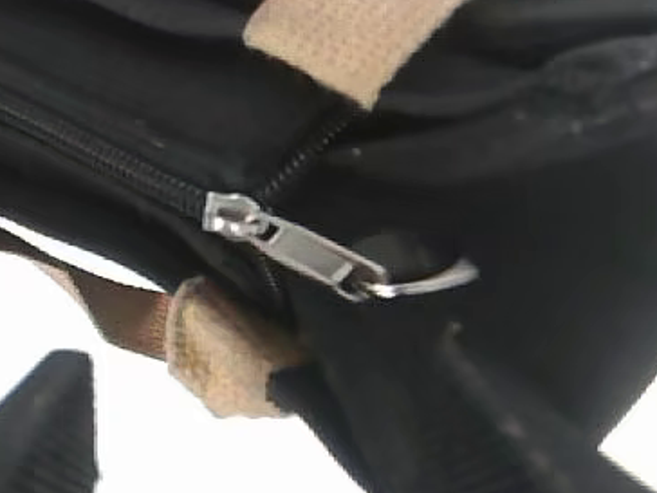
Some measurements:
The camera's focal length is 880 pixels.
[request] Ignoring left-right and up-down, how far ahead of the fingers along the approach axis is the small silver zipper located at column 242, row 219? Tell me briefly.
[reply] 41 millimetres more.
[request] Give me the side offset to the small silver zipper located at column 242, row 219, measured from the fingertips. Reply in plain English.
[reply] Roughly 2 millimetres left for the small silver zipper located at column 242, row 219.
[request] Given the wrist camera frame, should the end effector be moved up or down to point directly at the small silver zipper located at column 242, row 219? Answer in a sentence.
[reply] Camera frame says up.
